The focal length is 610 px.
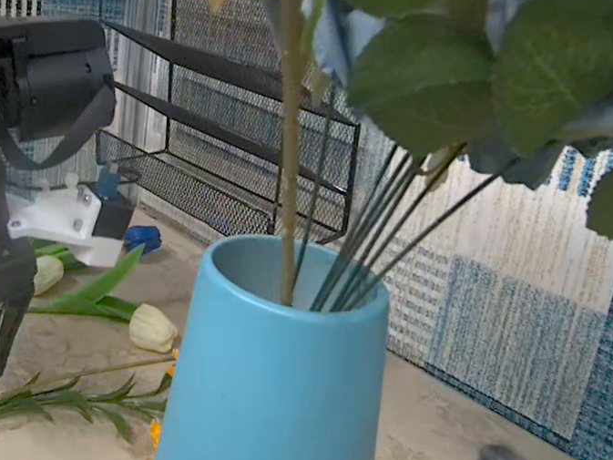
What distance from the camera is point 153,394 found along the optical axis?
0.517 meters

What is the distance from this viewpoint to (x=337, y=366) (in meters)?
0.223

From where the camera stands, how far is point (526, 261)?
0.623 meters

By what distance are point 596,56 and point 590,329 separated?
484 mm

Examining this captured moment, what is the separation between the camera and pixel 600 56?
0.161m

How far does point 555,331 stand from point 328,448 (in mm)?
438

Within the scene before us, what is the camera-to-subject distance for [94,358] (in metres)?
0.542

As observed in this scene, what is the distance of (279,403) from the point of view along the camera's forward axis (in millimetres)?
220

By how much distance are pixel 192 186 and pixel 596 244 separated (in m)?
0.472

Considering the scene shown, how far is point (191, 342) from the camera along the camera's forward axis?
23.4 centimetres

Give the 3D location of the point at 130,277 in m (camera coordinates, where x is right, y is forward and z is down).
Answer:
(-0.205, 0.694, 0.051)

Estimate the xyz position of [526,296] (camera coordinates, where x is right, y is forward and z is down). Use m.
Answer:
(0.189, 0.628, 0.050)

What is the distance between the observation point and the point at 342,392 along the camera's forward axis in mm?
227

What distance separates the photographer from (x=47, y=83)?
0.323m

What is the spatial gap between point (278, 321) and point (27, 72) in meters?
0.209

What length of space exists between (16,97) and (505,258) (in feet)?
1.544

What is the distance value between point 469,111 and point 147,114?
76.0cm

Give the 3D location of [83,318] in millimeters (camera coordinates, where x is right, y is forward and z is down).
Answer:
(-224, 597, 83)
